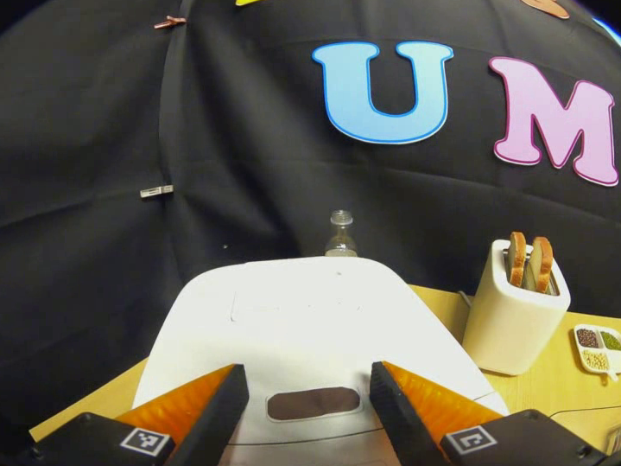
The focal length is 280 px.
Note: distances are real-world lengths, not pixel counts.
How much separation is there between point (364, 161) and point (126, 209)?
68.1 centimetres

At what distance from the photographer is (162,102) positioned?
2.324ft

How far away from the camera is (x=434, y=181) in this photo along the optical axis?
540mm

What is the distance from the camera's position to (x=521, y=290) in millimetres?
270

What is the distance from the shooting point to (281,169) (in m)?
0.69

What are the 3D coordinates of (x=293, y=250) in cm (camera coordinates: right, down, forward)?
(-4.9, 5.5, 77.3)

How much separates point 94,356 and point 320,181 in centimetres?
90.6

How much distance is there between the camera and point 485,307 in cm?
33.0

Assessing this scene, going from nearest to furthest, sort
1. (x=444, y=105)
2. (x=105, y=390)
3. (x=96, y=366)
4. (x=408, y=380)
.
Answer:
(x=408, y=380) → (x=105, y=390) → (x=444, y=105) → (x=96, y=366)

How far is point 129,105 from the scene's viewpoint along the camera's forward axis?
622 millimetres

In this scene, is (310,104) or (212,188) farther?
(212,188)

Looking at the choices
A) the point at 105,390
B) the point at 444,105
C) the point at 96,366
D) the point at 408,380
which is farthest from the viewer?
the point at 96,366

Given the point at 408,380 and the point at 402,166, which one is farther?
the point at 402,166

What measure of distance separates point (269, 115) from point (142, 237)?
556 mm

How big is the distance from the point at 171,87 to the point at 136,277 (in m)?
0.70

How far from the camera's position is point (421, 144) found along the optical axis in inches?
20.73

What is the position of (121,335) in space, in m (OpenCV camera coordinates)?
(-0.613, 0.364, 0.680)

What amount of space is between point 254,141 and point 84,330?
2.635 feet

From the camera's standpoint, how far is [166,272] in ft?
2.73

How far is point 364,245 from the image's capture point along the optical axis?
0.66 meters

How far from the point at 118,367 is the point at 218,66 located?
1131mm

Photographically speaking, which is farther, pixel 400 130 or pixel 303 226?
pixel 303 226

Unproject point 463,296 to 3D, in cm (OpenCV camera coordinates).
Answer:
(34.0, 15.1, 52.9)
